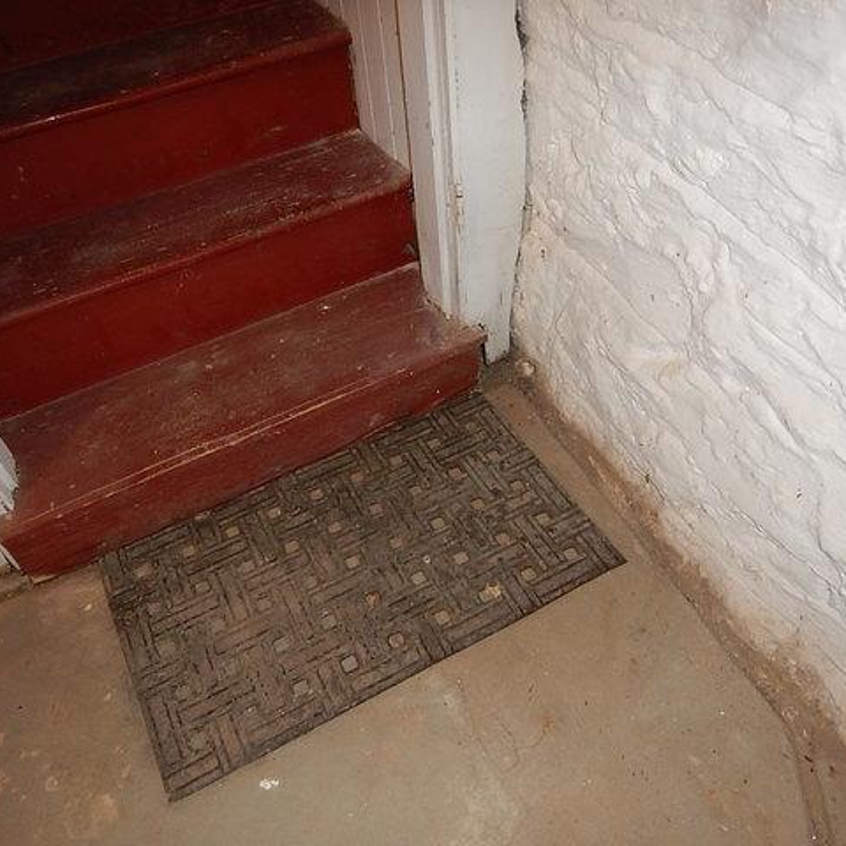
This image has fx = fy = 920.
Checking: how far is the wooden step at (x=164, y=272) from the rubber doormat at (x=339, y=586)? No need to be exact.
approx. 0.6 m
Looking at this photo, what's the depth of the rubber doormat at (x=339, y=586)? No need to be exact.
approx. 1.4 m
Calculate the distance from the stair tread at (x=147, y=237) to the stair riser at (x=237, y=467). No need to be exact.
approx. 0.4 m
How much length does the stair riser at (x=237, y=467) have? No need to be exact.
approx. 0.8 m
What distance separates the stair tread at (x=147, y=237) from the camera? No need to be exact.
approx. 1.5 m
How long is the rubber doormat at (x=339, y=586)? No need to be exact.
approx. 0.7 m
